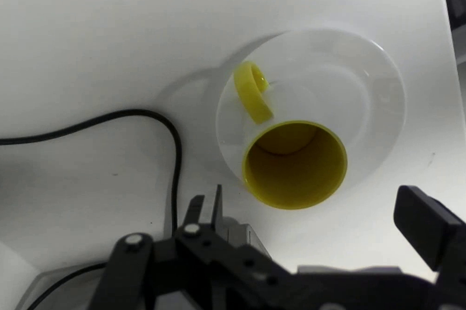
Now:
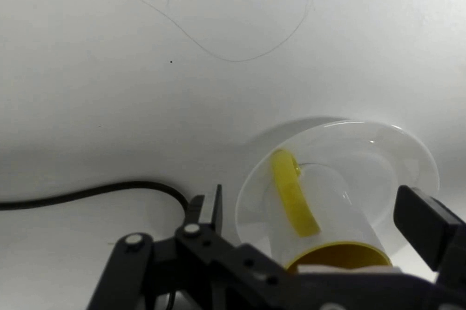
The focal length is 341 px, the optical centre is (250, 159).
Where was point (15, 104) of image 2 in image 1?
[21, 40]
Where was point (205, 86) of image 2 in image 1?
[177, 10]
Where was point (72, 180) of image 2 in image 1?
[75, 111]
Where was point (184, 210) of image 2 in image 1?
[173, 135]
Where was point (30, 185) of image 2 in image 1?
[42, 118]
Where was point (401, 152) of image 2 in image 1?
[367, 64]
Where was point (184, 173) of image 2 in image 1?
[170, 99]
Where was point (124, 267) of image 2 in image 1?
on the gripper
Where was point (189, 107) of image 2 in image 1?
[166, 32]
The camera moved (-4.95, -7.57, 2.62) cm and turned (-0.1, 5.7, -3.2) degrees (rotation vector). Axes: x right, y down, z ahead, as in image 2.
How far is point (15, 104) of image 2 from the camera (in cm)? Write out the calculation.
Match in image 1: (21, 40)
Lens distortion: small
Corrected for the turn = (21, 40) rotated by (0.1, -5.7, 3.2) degrees = (-24, 16)
Disparity in y = 16 - 104 = -88 px
Pixels from centre = 16 - 159 = -143 px
Depth = (focal length · move down - pixels from centre · move ahead) / disparity = (341 · (-7.57) - (-143) · 2.62) / (-88) = (-2581.37 - (-374.66)) / (-88) = -2206.71 / (-88) = 25.1 cm
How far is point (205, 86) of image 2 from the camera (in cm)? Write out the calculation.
Match in image 1: (177, 10)
Lens distortion: small
Corrected for the turn = (177, 10) rotated by (0.1, -5.7, 3.2) degrees = (149, 1)
Disparity in y = 1 - 86 = -85 px
Pixels from centre = 1 - 159 = -158 px
Depth = (focal length · move down - pixels from centre · move ahead) / disparity = (341 · (-7.57) - (-158) · 2.62) / (-85) = (-2581.37 - (-413.96)) / (-85) = -2167.41 / (-85) = 25.5 cm
